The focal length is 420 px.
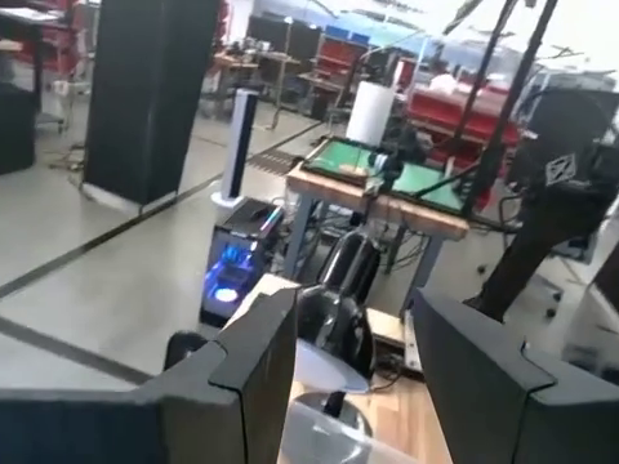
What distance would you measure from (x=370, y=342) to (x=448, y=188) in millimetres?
1828

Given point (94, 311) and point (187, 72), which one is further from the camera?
point (187, 72)

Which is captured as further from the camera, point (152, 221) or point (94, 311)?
point (152, 221)

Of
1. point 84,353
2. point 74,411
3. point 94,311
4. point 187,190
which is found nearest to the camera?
point 74,411

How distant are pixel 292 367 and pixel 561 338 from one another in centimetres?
320.3

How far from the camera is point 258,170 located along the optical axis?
13.274 feet

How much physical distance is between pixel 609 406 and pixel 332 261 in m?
0.391

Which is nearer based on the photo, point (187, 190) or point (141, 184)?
point (141, 184)

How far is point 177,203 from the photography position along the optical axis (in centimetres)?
329.3

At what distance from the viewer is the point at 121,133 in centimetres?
282.4

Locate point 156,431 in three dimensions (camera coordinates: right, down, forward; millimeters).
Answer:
(-13, 17, 35)

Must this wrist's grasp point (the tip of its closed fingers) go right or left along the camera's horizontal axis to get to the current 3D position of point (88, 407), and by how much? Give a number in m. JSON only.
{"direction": "left", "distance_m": 0.032}

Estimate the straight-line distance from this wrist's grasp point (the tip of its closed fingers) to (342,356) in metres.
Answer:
0.269

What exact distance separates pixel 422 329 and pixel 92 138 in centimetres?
327.2

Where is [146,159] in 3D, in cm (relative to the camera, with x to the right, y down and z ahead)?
(-109.0, -48.7, 283.1)

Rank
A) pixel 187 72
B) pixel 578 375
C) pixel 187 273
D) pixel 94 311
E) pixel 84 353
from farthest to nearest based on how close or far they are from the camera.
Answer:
pixel 187 72 > pixel 187 273 > pixel 94 311 > pixel 84 353 > pixel 578 375

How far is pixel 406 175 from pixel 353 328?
5.897 feet

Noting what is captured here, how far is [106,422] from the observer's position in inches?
1.37

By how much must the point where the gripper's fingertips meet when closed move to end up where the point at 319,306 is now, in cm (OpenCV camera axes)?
(-0.5, 4.6, 26.5)

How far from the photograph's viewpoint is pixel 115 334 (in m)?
1.857

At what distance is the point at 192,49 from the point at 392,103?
1631 mm

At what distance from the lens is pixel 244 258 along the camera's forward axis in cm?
191.5

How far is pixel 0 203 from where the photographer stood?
2645 millimetres

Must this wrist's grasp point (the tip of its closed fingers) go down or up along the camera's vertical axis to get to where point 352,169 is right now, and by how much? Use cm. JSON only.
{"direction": "up", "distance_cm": 31.7}

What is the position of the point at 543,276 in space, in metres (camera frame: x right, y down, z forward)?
(2.044, 0.389, 3.556)

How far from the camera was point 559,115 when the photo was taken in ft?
13.629

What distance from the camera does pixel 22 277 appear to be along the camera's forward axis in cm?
206.0
